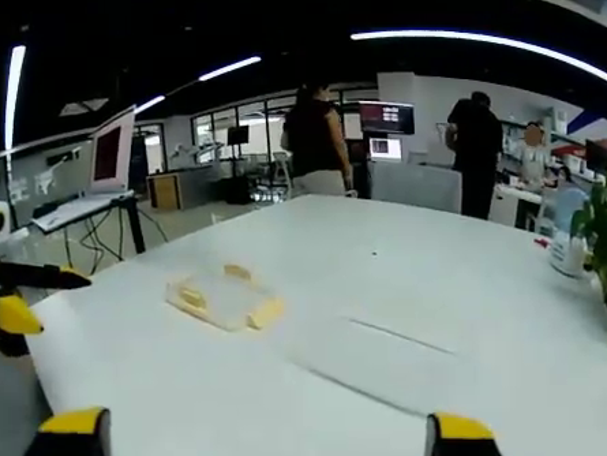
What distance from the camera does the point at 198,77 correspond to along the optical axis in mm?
4320

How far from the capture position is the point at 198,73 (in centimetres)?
429.0

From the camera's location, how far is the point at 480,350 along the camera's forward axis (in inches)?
11.22

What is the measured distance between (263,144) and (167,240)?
121.02 inches

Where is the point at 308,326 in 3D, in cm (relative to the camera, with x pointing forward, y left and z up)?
(34.8, -0.9, -12.4)

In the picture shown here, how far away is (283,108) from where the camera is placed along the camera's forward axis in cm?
517.6

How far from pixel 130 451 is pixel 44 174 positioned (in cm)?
601.4

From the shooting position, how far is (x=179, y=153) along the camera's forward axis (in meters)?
5.118

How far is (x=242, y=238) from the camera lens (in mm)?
705

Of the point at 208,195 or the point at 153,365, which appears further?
the point at 208,195

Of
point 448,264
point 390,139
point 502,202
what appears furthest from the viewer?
point 390,139

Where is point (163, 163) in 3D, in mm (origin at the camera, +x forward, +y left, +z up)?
(5316, 2821, 1434)

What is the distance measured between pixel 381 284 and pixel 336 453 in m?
0.307

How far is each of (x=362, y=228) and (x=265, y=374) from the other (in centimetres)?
55.0

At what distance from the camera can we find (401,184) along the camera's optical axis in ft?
4.266

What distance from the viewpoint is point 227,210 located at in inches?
165.27

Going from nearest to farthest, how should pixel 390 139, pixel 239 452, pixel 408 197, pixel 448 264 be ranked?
pixel 239 452 < pixel 448 264 < pixel 408 197 < pixel 390 139

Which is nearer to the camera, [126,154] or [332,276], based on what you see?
[332,276]

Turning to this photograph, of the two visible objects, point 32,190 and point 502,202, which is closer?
point 502,202

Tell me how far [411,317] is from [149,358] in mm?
345

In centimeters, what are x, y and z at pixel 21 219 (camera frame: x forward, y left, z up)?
(338.0, 512.8, 46.5)

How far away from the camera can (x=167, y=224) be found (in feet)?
12.083

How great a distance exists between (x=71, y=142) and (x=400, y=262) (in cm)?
610.2
